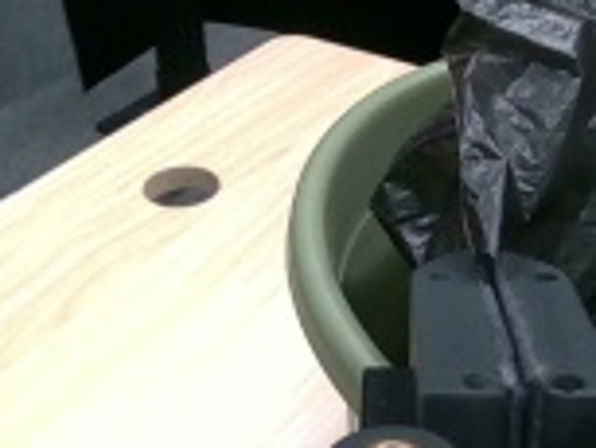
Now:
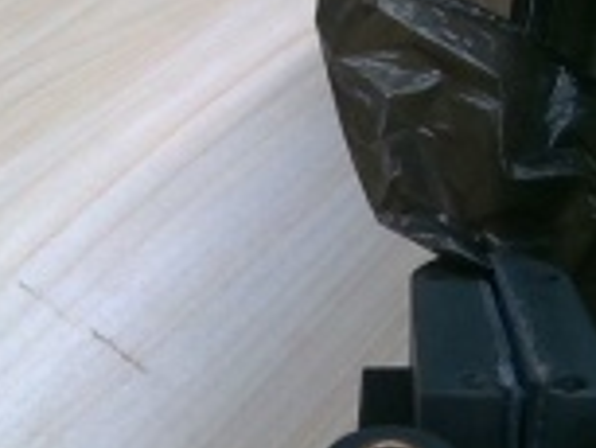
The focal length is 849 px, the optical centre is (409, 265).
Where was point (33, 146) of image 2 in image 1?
out of view
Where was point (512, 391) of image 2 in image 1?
on the gripper
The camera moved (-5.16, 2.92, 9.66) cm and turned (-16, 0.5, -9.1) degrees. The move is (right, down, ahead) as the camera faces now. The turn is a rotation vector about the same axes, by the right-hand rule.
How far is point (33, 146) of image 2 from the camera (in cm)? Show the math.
Match in image 1: out of view, so can't triangulate
Depth by eye ≈ 26.3 cm
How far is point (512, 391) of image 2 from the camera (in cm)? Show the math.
Match in image 1: it moves with the camera, so can't triangulate
Depth by eye ≈ 8.2 cm
